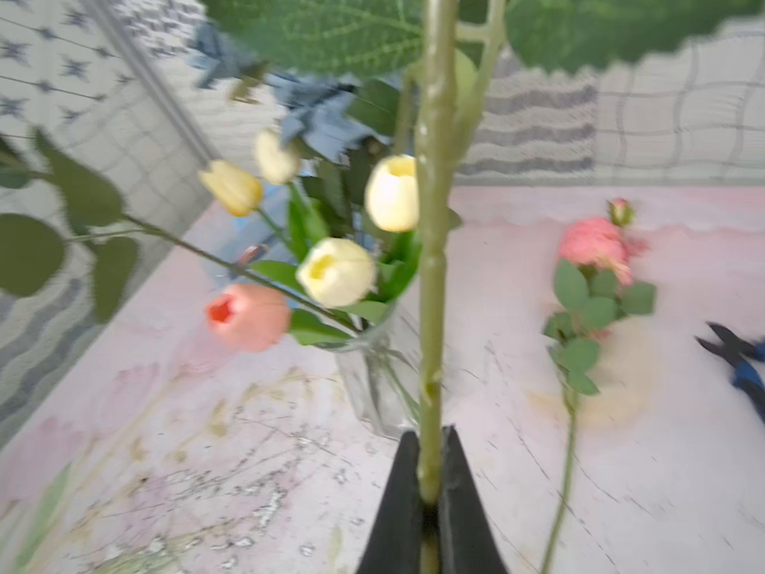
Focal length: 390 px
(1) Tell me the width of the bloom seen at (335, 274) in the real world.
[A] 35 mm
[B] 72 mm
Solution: [A] 35 mm
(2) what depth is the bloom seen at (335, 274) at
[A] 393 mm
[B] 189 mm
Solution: [B] 189 mm
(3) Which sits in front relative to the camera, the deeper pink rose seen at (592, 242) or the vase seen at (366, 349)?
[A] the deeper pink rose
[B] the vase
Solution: [B] the vase
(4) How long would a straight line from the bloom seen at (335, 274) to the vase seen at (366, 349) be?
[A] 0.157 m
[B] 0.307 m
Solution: [A] 0.157 m
